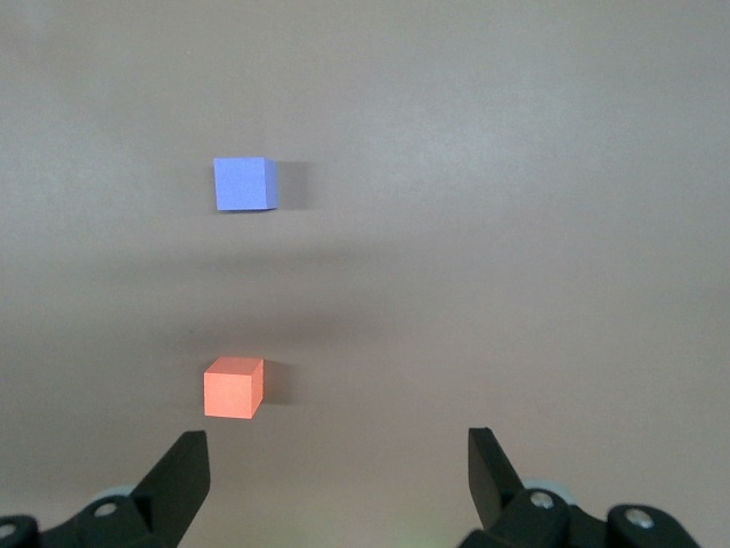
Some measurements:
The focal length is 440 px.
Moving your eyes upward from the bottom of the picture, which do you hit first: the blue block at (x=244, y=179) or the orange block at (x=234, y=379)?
The orange block.
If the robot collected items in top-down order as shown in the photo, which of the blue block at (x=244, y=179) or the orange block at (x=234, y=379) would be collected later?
The orange block.
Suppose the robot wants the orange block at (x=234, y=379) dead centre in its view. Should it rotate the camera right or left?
Left.
